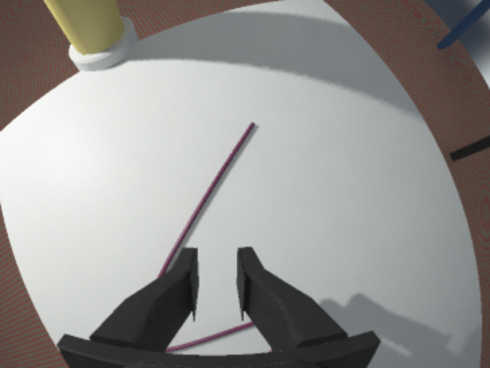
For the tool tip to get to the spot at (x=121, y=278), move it eighty-seven millimetres left, fifty-one millimetres down and sixty-two millimetres forward.
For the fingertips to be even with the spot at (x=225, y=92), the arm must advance one hundred thirty millimetres.
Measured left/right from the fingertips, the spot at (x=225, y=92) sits nine millimetres right.
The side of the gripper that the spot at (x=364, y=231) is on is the right.
